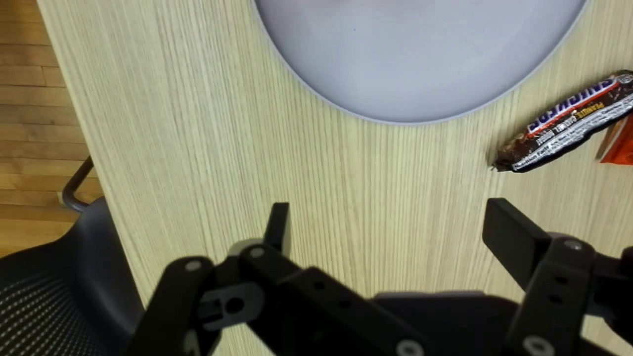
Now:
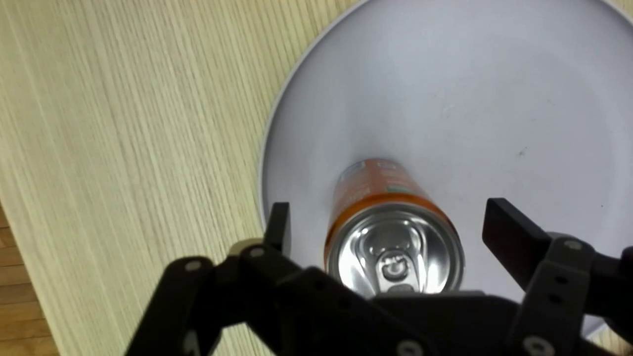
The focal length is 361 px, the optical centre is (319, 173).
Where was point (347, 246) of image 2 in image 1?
out of view
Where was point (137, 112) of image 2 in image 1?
out of view
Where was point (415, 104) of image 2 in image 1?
out of view
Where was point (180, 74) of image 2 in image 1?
out of view
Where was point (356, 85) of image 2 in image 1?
out of view
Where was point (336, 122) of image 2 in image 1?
out of view
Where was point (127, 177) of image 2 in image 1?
out of view
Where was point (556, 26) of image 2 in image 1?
out of view
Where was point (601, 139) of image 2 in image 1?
out of view
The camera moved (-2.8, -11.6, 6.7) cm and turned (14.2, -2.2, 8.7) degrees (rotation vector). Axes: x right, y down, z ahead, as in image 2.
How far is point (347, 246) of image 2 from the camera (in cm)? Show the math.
In image 1: out of view, so can't triangulate
Depth by eye ≈ 14.3 cm
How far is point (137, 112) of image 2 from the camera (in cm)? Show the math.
In image 1: out of view, so can't triangulate
Depth by eye ≈ 24.4 cm
